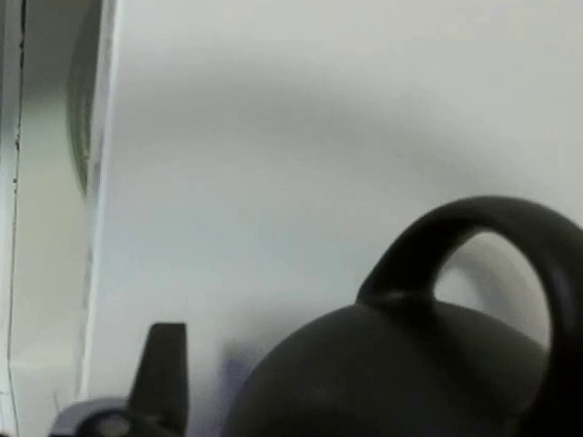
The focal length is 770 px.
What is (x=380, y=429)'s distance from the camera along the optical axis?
167 millimetres

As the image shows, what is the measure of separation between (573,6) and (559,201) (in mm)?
61

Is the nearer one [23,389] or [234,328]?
[234,328]

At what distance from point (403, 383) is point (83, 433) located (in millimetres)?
87

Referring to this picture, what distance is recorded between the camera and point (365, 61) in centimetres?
21.0

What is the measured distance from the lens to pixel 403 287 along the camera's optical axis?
0.697 ft

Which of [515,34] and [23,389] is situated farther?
[23,389]

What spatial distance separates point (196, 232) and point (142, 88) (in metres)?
0.042

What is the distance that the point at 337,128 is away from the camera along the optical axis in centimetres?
21.4

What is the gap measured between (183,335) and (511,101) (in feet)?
0.439

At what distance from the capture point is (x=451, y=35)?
0.217m

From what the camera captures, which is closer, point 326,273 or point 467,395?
point 467,395

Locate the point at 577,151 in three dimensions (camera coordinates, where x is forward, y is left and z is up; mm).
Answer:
(250, -89, 21)

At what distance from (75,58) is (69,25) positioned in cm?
1.8

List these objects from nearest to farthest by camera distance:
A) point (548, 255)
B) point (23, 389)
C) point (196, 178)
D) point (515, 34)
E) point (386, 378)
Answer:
point (548, 255) < point (386, 378) < point (196, 178) < point (515, 34) < point (23, 389)

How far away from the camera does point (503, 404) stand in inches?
6.66

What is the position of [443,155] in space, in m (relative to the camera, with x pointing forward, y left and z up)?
(0.231, -0.044, 0.018)

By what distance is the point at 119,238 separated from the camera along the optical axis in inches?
7.93

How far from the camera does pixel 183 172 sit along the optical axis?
0.661 ft

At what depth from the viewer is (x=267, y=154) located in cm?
20.9

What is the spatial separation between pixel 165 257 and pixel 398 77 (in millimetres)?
80

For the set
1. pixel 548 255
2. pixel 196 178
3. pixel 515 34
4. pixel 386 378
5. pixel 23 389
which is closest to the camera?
pixel 548 255

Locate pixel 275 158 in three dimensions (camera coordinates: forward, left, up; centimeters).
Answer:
(21.0, 0.4, 1.6)
